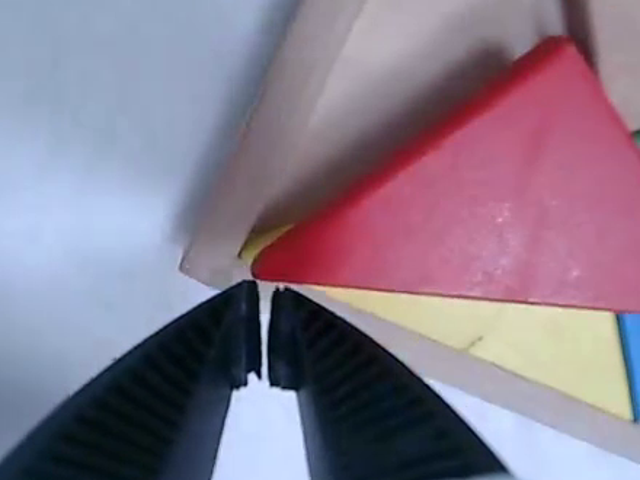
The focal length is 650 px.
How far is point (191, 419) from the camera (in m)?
0.094
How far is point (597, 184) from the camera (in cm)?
13.0
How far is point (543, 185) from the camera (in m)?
0.130
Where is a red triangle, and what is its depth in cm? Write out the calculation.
Location: (530, 200)
Edges: (496, 298), (517, 62)
Span in the image = √((517 - 496)² + (298 - 62)²) = 237 px
Real span ≈ 4.8 cm
Depth = focal length · real span / span in the image = 650 · 4.8 / 237 = 13.2 cm
